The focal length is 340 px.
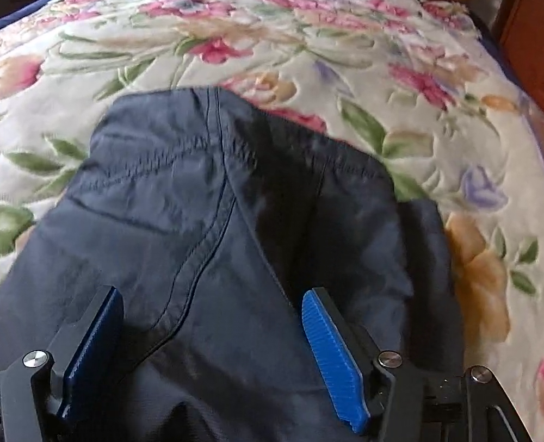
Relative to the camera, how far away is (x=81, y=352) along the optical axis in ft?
0.242

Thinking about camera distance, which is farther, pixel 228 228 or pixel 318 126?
pixel 318 126

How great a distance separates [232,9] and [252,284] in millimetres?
660

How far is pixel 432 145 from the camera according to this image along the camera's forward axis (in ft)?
1.245

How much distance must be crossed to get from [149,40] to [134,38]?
2.7 cm

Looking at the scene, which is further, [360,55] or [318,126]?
[360,55]

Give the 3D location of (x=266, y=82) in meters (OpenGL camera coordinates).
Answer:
(-0.003, 0.170, -0.395)

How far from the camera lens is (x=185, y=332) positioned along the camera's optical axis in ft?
0.421

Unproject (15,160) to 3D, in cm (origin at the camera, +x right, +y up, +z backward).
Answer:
(-24.0, 5.7, -24.9)

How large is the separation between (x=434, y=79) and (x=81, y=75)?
572 millimetres

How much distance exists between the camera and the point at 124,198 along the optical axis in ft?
0.535

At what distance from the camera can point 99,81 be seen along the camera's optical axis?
353mm

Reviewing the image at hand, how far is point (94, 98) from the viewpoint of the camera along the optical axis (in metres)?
0.328

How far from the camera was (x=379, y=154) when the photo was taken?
34.7cm

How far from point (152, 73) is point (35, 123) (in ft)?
0.530

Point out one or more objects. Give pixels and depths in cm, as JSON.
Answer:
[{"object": "dark blue garment", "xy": [215, 206], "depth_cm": 16.3}]

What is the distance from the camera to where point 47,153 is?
0.861ft

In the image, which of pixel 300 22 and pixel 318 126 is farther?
pixel 300 22
